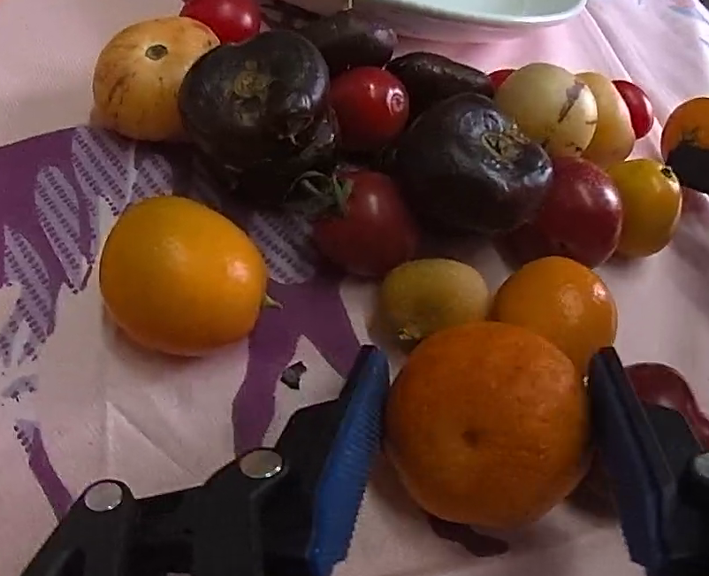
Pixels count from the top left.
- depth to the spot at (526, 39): 0.268m
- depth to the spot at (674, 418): 0.086m
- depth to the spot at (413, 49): 0.230m
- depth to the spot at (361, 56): 0.168m
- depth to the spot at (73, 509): 0.077m
